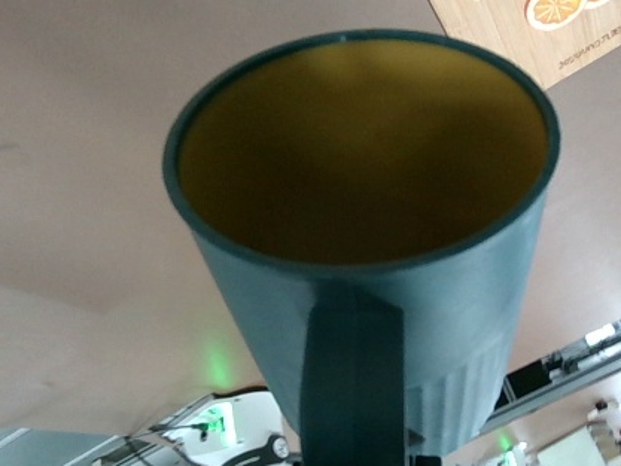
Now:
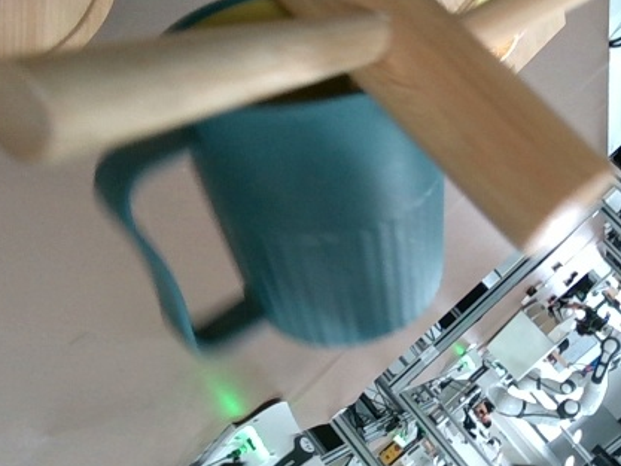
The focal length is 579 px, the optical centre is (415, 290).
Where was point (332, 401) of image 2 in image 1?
hidden
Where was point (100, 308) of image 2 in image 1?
[36, 115]
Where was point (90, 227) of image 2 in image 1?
out of view
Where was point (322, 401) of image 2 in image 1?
hidden
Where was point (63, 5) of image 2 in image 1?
out of view
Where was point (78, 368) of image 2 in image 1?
[6, 195]
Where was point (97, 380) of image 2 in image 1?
[33, 229]
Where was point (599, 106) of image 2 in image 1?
out of view
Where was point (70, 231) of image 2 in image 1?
out of view
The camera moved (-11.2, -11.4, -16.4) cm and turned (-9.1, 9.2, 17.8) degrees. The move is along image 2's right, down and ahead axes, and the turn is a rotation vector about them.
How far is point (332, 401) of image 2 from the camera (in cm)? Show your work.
In image 1: hidden, so can't triangulate
Estimated depth ≈ 168.0 cm
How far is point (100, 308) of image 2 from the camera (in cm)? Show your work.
In image 1: (36, 115)
Lens distortion: small
Corrected for the turn = (36, 115) rotated by (9.1, -9.2, -17.8) degrees = (-199, 146)
Shift in x = -199 - 100 = -299 px
Pixels from centre = -199 - 415 = -614 px
Depth = (focal length × move right - pixels from centre × move ahead) / shift = (579 × (-11.2) - (-614) × (-16.4)) / (-299) = (-6484.8 - 10069.6) / (-299) = -16554.4 / (-299) = 55.4 cm
